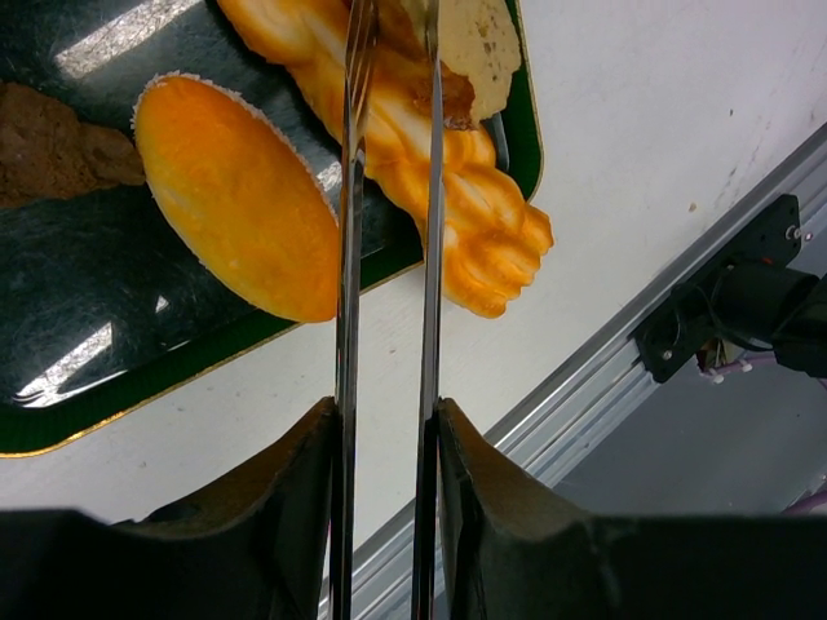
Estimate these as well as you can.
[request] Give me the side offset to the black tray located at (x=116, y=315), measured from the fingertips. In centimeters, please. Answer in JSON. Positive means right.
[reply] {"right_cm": -13.6}
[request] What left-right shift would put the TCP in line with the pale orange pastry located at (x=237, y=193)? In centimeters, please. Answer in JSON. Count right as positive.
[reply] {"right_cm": -6.2}
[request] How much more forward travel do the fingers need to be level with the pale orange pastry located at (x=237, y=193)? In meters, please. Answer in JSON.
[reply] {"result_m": 0.082}
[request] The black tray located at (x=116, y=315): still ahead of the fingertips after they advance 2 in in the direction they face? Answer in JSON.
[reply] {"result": true}
